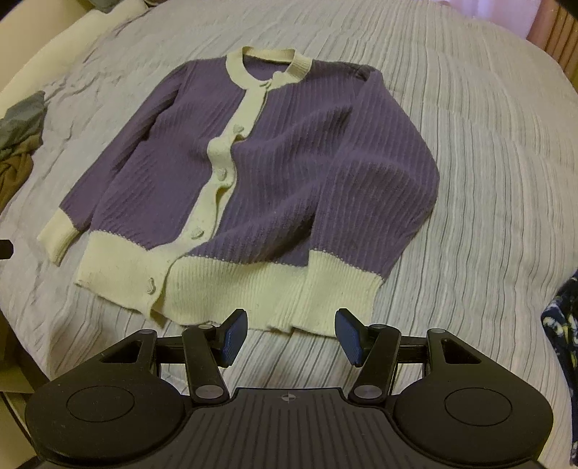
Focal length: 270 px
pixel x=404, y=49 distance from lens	43.2 cm
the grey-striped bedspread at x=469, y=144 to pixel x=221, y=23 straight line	72.8 cm
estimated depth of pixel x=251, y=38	49.1 cm
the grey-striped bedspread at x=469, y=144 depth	32.5 cm
